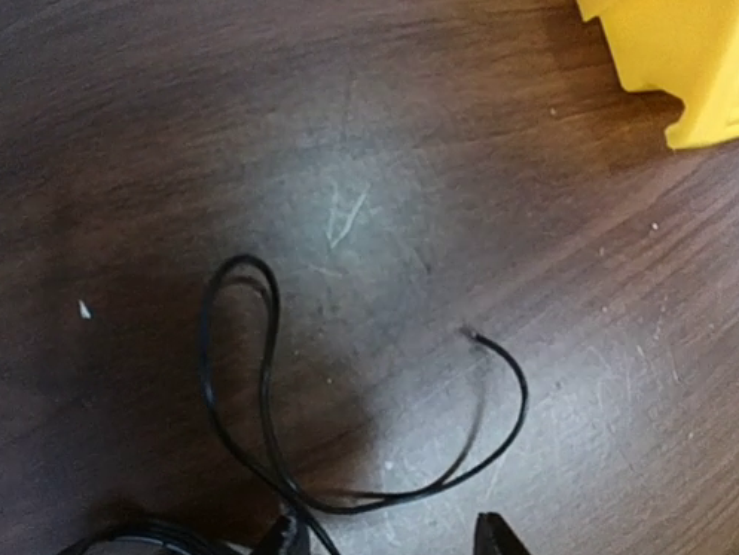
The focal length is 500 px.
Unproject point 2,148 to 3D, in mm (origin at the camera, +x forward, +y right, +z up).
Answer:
(105, -97, 34)

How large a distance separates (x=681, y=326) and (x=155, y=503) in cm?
17.4

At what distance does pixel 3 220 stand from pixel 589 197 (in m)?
0.17

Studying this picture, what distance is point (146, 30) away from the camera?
0.11 metres

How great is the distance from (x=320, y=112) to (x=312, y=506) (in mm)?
103

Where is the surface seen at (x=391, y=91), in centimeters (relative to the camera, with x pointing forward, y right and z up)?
(12.8, 0.6, 5.0)

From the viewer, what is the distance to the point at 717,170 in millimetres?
157

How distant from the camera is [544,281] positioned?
138 millimetres

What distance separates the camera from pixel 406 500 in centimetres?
12.8

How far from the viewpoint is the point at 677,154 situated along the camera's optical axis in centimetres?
15.1

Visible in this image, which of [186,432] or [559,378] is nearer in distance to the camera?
[186,432]

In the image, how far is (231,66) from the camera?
0.390 feet

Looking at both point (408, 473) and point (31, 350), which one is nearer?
point (31, 350)

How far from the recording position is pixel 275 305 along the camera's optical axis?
0.12 meters

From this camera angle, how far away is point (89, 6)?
4.32 inches

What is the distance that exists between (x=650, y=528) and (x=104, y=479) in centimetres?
18.0

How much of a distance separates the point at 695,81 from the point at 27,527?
0.22 metres

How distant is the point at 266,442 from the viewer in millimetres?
120

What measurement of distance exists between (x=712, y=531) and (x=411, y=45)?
219mm

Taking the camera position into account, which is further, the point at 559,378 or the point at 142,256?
the point at 559,378

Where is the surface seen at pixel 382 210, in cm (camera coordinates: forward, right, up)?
(12.7, 0.3, 1.7)
